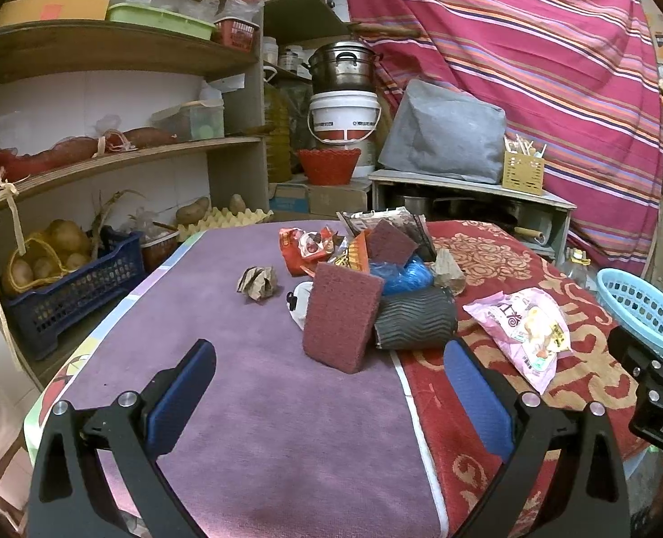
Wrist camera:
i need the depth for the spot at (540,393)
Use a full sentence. The depth at the spot at (540,393) is 17.0 cm.
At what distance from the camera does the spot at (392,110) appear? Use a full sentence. The photo places the spot at (392,110) at a depth of 113.5 cm.
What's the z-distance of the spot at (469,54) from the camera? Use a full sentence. The distance from the camera to the spot at (469,54) is 83.2 cm.
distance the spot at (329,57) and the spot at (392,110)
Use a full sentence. The direct distance between the spot at (329,57) and the spot at (392,110) works out to 40.6 cm.
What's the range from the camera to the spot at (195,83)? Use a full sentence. Along the camera's viewing axis, the spot at (195,83) is 74.9 cm out.
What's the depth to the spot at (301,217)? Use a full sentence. Measured from the camera, the spot at (301,217) is 92.0 cm away.
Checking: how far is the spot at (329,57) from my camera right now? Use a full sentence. Judging by eye, the spot at (329,57) is 87.6 cm from the camera.
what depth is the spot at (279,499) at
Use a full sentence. The spot at (279,499) sits 12.3 cm from the camera.
